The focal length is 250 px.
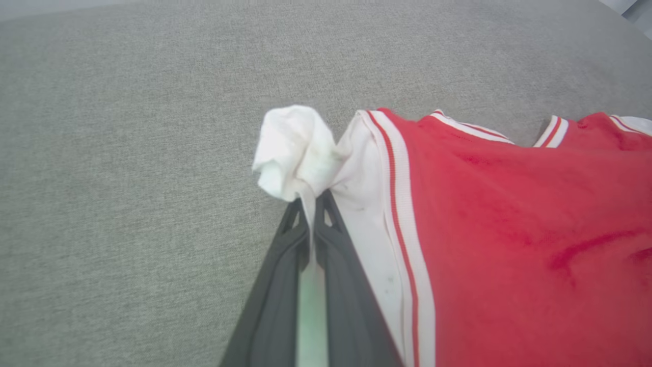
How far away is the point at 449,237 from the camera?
0.520 ft

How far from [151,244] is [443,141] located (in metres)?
0.21

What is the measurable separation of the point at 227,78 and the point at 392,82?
14.5cm

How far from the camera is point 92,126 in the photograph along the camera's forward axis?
0.18m

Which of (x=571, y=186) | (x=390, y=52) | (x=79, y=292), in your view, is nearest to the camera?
(x=79, y=292)

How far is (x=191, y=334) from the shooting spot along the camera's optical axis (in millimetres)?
134

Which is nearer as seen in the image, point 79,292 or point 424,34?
point 79,292

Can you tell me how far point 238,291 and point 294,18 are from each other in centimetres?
26.6

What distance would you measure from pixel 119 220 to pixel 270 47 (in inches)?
7.40

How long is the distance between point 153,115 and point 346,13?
0.740 ft

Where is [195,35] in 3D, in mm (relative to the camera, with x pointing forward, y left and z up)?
(239, 125, 136)

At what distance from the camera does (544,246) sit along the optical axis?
6.41 inches

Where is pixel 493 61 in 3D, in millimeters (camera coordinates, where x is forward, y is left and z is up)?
(254, -177, 119)

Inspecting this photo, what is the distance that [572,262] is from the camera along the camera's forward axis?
0.16m

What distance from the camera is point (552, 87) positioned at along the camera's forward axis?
0.25 metres

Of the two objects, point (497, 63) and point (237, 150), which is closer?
point (237, 150)

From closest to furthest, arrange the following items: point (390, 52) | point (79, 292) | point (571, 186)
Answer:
point (79, 292) → point (571, 186) → point (390, 52)

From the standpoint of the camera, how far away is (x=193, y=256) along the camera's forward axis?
0.15 meters

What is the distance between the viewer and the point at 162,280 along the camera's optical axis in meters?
0.14

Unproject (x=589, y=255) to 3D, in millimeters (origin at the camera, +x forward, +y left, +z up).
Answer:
(164, -186, -56)

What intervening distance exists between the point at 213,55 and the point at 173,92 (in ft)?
0.17

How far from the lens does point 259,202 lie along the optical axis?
0.543 feet

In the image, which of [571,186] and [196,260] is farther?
[571,186]
